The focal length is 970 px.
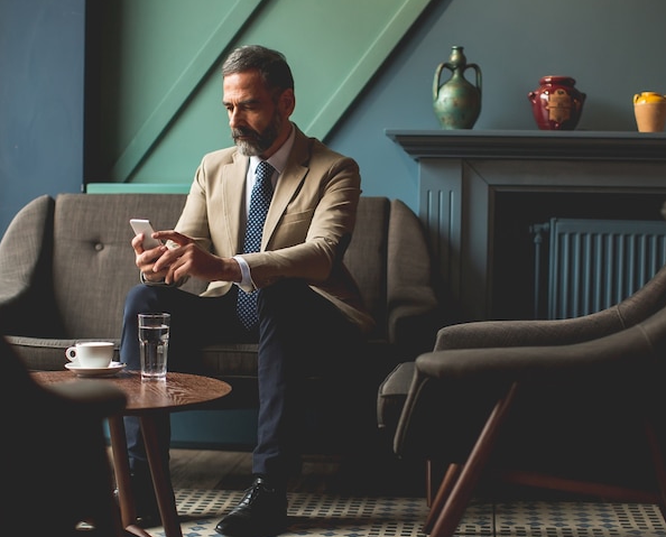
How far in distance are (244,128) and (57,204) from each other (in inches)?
32.8

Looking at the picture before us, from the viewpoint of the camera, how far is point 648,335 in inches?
63.4

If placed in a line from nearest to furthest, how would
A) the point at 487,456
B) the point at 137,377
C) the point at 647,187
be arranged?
the point at 487,456
the point at 137,377
the point at 647,187

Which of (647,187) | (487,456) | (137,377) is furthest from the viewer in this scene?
(647,187)

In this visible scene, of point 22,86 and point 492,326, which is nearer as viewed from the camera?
point 492,326

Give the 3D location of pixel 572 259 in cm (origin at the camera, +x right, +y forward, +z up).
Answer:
(81, 327, 3)

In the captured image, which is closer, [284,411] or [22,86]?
[284,411]

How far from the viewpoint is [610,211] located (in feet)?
11.3

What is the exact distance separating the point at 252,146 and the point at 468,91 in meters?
0.78

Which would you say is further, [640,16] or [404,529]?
[640,16]

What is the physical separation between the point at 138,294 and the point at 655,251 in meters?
1.75

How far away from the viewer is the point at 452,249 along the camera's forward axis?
324 cm

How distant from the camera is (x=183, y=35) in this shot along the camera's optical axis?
3.47 meters

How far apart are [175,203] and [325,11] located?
34.4 inches

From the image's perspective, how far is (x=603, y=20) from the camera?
10.7 ft

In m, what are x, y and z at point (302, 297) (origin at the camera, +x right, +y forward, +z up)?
(-0.08, 2.49, -0.08)

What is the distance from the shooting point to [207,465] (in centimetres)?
309

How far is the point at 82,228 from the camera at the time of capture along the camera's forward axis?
3.20 metres

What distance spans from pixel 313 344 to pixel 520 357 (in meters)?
0.97

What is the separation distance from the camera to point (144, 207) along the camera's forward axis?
3.20 metres

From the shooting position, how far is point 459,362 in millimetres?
1624

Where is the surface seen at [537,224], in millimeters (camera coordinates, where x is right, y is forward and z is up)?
(718, 3387, 153)

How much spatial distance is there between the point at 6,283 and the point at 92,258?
0.94 ft
